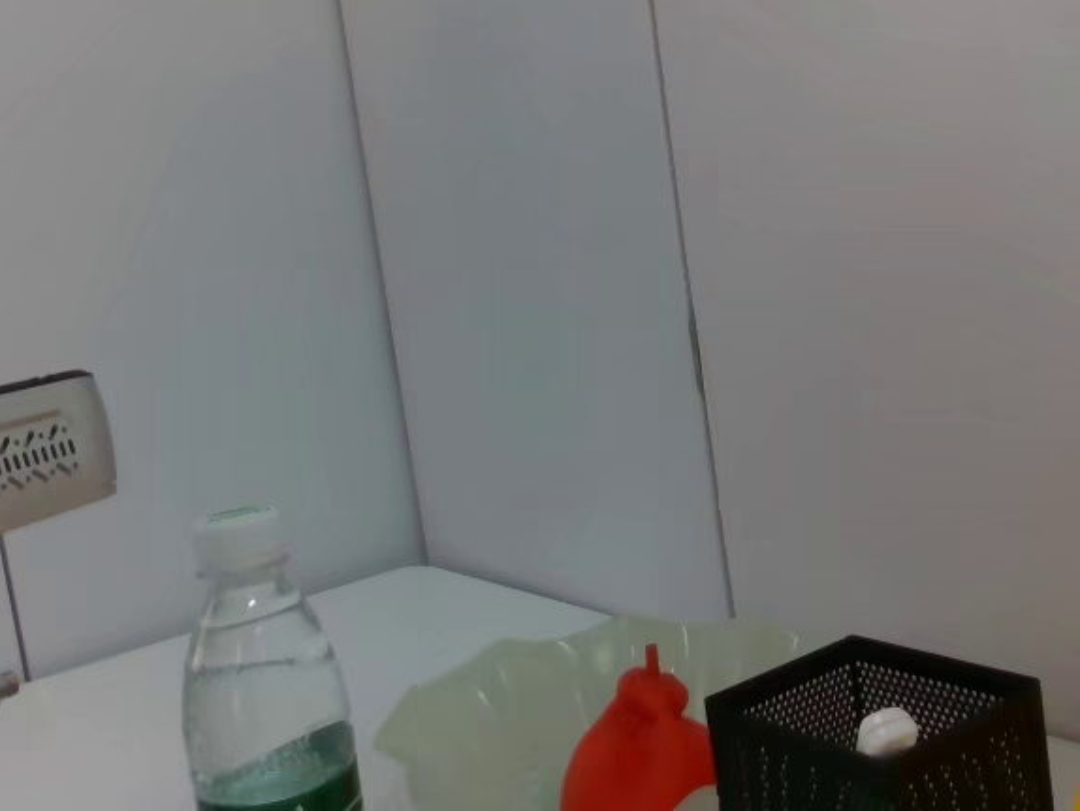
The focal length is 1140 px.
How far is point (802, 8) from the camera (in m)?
0.58
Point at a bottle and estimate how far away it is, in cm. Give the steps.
Location: (264, 680)
Opposite edges: (185, 674), (336, 654)
Size in pixels = √((336 - 185)² + (674 - 654)²) = 152 px
Physical size ≈ 5.4 cm
Distance from the camera = focal length · physical size / size in pixels = 1140 · 5.4 / 152 = 40.5 cm
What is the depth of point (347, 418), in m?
1.00
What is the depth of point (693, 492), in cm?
71.3
